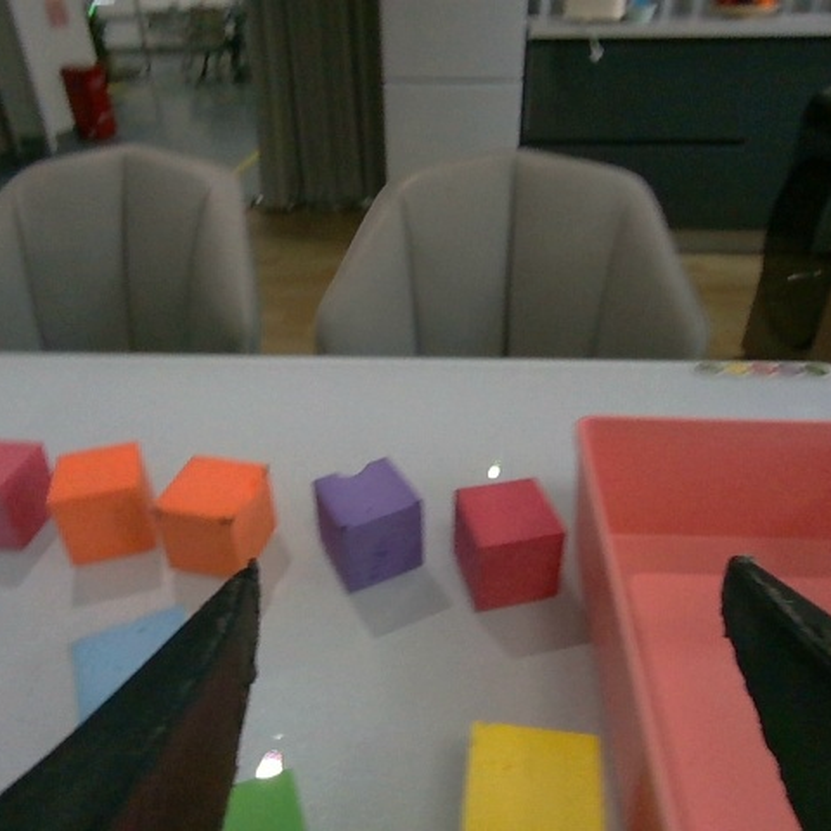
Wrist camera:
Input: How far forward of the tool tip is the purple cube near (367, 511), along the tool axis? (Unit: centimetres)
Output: About 29.0 centimetres.
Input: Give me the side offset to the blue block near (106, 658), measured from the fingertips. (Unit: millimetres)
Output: 178 millimetres left.
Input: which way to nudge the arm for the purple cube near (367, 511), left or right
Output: Left.
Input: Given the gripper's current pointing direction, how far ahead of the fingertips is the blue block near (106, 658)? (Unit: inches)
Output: About 7.6 inches.
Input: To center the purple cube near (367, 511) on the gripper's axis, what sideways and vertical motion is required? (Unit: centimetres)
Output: 3.4 centimetres left / 20.9 centimetres down.
